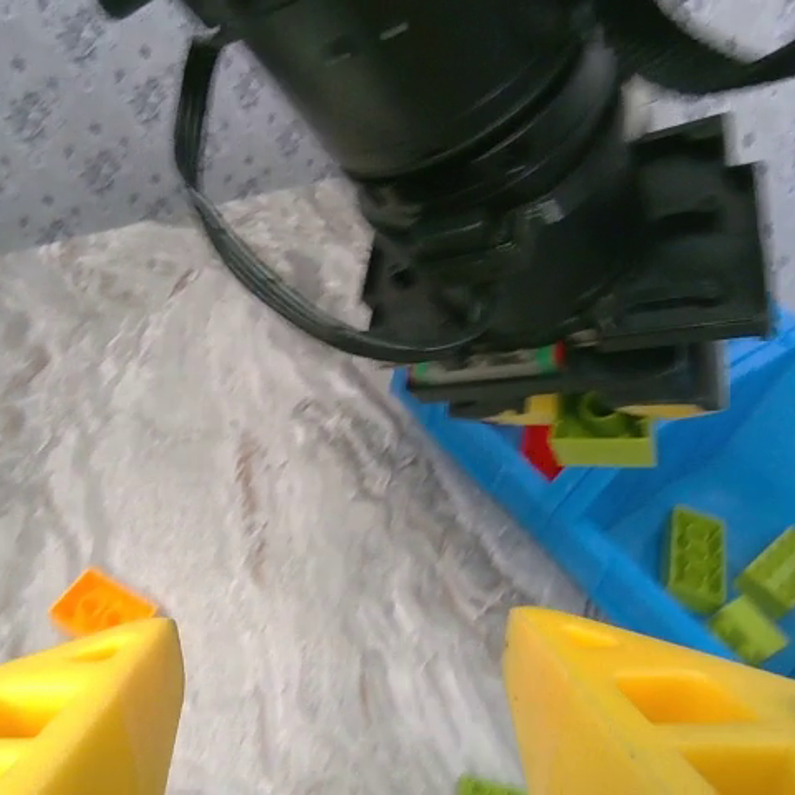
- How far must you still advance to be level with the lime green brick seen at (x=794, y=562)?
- About 255 mm
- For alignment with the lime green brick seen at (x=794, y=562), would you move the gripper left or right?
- Right
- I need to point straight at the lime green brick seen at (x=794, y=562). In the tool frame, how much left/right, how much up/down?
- Right 293 mm, down 197 mm
